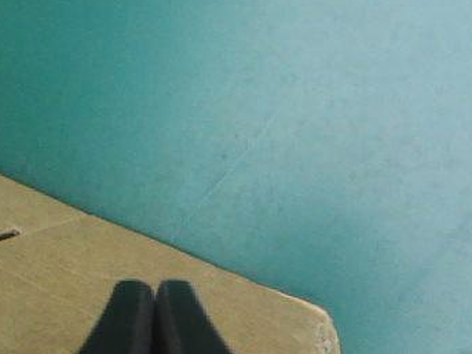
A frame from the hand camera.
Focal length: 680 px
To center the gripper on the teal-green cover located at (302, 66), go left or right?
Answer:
Right
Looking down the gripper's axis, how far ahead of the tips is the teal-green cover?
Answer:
Approximately 171 mm
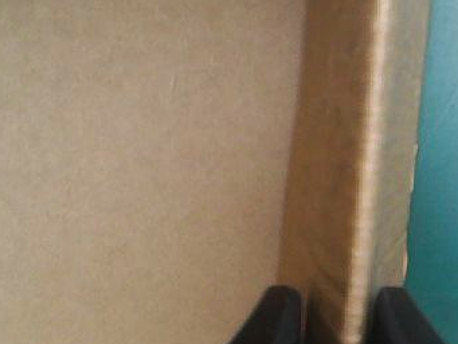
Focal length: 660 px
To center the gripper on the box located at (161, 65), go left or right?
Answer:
Left
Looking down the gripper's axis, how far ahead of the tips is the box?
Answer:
Approximately 87 mm
